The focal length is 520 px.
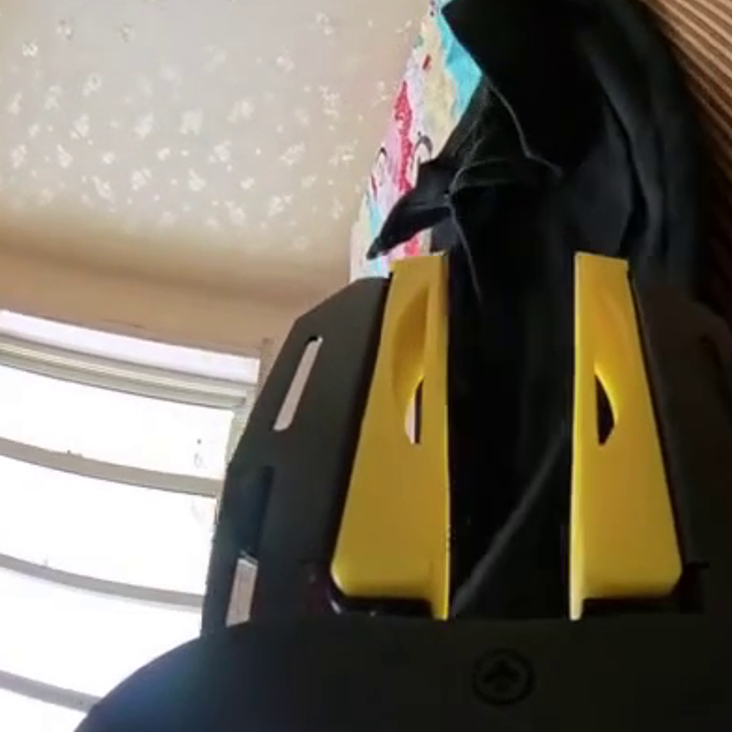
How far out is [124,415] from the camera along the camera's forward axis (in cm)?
220.6

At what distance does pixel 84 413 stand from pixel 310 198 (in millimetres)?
1347

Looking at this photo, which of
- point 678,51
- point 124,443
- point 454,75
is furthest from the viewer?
point 124,443

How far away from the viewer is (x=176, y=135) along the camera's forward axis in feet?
5.47

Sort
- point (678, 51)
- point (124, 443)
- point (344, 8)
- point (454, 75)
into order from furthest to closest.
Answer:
point (124, 443), point (344, 8), point (454, 75), point (678, 51)

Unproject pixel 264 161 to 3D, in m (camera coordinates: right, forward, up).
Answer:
(-0.379, 1.732, 0.692)

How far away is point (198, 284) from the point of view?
7.429 feet

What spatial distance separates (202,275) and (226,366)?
405 millimetres

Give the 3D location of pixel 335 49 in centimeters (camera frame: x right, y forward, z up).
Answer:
(-13.2, 136.2, 91.4)

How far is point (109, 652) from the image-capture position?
1663 mm

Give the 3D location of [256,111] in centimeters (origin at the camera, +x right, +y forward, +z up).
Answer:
(-38.9, 156.7, 80.2)

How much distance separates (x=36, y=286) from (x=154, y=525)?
3.719 feet

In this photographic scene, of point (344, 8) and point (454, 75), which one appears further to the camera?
point (344, 8)

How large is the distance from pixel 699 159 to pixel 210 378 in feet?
7.31

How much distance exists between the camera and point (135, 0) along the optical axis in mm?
1264

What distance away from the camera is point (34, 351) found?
86.22 inches

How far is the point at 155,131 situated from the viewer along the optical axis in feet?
5.43

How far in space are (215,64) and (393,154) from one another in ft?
2.13

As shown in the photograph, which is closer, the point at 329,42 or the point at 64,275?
the point at 329,42

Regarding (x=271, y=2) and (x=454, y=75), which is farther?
(x=271, y=2)

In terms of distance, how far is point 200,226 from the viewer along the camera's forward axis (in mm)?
2010

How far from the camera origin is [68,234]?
2.08 m

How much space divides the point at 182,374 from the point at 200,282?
40.1 centimetres
